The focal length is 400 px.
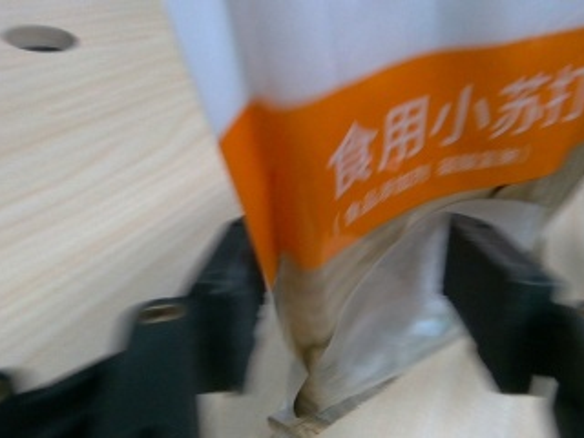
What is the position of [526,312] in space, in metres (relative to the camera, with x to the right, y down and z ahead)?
(0.045, 0.018, 0.072)

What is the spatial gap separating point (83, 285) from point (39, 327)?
24 millimetres

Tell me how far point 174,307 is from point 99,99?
267 mm

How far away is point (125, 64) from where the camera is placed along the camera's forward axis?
329 mm

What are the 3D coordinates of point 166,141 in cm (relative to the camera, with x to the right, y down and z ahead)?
(-8.3, -5.2, 27.2)

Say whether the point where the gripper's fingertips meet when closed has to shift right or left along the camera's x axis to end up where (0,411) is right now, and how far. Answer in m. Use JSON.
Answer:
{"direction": "left", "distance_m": 0.055}

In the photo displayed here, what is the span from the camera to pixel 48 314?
0.17 m

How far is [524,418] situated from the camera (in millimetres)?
181

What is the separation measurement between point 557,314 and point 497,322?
0.01 m

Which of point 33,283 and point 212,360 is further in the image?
point 33,283

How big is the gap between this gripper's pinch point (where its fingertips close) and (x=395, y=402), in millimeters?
102

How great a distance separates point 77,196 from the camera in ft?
0.72

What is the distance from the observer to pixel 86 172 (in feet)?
0.77

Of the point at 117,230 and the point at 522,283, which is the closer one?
the point at 522,283

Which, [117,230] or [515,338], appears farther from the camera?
[117,230]

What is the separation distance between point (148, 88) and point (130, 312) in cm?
19.6

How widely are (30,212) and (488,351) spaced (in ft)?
0.71

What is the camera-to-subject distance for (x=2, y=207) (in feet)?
0.68

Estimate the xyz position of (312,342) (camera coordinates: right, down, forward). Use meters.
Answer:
(0.007, 0.039, 0.125)

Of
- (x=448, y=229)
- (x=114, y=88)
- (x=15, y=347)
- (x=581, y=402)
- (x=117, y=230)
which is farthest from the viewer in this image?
(x=114, y=88)

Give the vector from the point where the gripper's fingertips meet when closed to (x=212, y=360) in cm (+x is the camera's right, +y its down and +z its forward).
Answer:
(-3.2, 1.8, -4.0)

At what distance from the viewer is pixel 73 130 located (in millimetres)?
259

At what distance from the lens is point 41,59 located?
1.005 ft

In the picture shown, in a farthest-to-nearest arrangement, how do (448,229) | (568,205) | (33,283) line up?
1. (568,205)
2. (33,283)
3. (448,229)

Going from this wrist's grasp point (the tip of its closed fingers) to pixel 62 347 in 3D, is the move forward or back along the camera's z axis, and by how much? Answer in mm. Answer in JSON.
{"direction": "forward", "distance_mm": 52}

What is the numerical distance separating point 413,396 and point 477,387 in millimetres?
36

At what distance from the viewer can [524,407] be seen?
0.607 feet
